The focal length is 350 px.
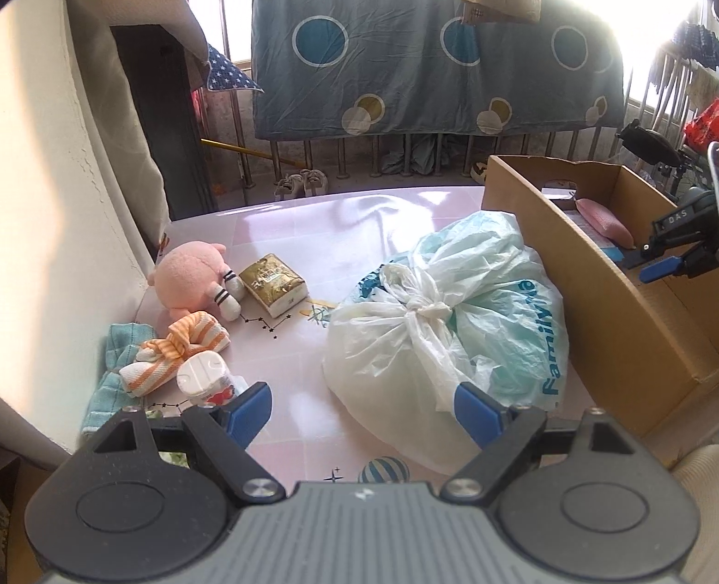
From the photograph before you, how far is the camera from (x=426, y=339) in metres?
0.244

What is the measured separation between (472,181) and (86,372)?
165.2 cm

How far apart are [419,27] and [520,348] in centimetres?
138.3

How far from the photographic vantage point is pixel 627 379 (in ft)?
0.729

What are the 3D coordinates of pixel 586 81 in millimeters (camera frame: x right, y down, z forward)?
(1083, -1023, 1166)

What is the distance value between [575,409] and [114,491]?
35.2 centimetres

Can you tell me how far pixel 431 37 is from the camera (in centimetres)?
109.5

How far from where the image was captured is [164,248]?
1.661 feet

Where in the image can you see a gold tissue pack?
(274, 283)

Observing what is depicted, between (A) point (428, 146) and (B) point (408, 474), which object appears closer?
(B) point (408, 474)

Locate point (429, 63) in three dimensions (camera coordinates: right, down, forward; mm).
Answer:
(282, -936, 1178)

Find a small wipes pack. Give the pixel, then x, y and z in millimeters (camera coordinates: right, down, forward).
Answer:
[203, 375], at (-130, 68, 262)

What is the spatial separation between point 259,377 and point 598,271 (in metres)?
0.337

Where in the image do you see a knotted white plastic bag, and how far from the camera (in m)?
(452,324), 0.260 m

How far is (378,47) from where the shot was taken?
3.701 ft

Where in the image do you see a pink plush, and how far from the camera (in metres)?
(194, 273), 0.378 metres

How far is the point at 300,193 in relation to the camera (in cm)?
136.6

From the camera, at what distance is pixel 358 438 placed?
0.929ft

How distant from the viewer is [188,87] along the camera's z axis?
66.8cm

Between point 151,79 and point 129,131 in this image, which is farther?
point 151,79

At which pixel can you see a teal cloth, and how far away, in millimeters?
(115, 361), 309 millimeters

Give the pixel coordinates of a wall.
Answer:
(46, 223)
